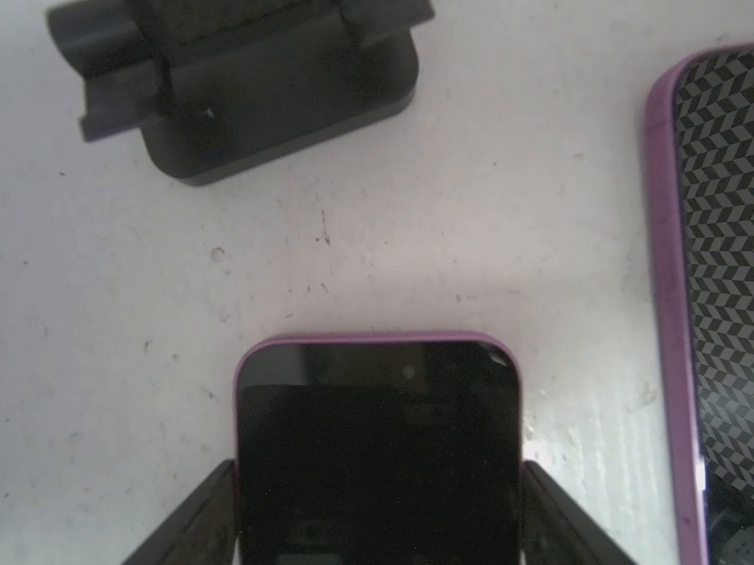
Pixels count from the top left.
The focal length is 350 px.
Would you agree or disagree that, from the camera's view, the purple-edged phone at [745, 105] is not on the gripper's left?
Agree
Is the statement 'the purple-edged phone is to the left of the gripper, as the camera sees it' false or true?
False
